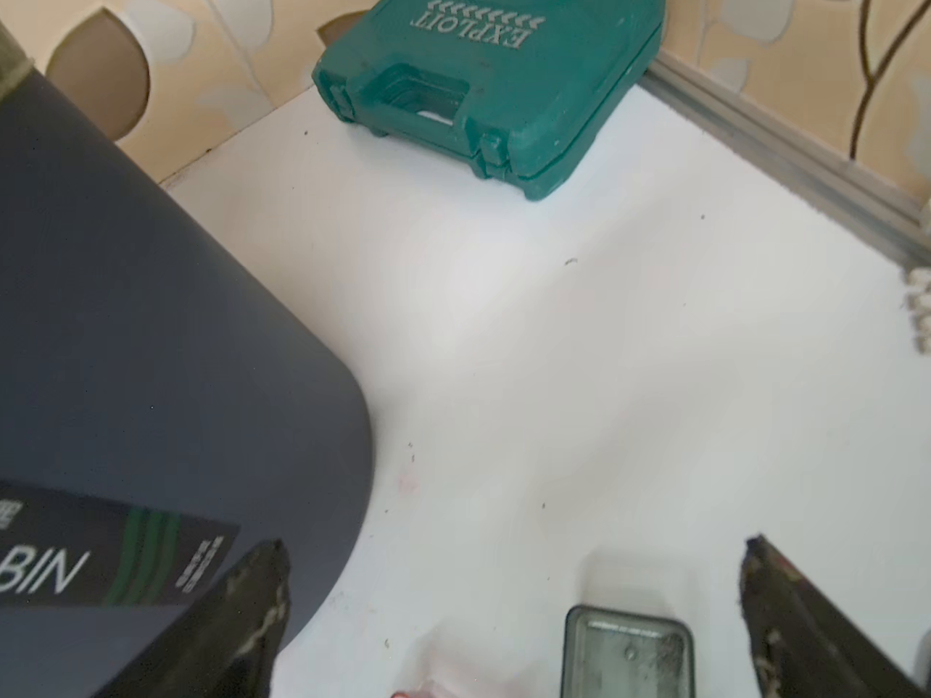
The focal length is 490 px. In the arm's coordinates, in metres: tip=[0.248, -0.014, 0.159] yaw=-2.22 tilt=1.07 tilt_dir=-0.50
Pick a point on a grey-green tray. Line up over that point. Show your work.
Grey-green tray: pixel (627, 670)
Going straight down, the gripper lands at: (603, 615)
Offset right in the image ≈ 0.008 m
Offset up in the image ≈ -0.018 m
Image right, in the arm's axes = (cos(yaw), sin(yaw)) = (cos(-2.22), sin(-2.22)) = (-0.605, -0.797)
Image up, in the arm's axes = (-sin(yaw), cos(yaw)) = (0.797, -0.605)
Move = offset right × image right + offset up × image up = 0.008 × (-0.605, -0.797) + (-0.018) × (0.797, -0.605) = (-0.019, 0.005) m
Goal = tip + move = (0.248, -0.014) + (-0.019, 0.005) = (0.229, -0.009) m
Length of the move = √((-0.019)² + 0.005²) = 0.01965 m
Lined up to begin with (within 0.02 m)? 0.01965 < 0.02, so yes
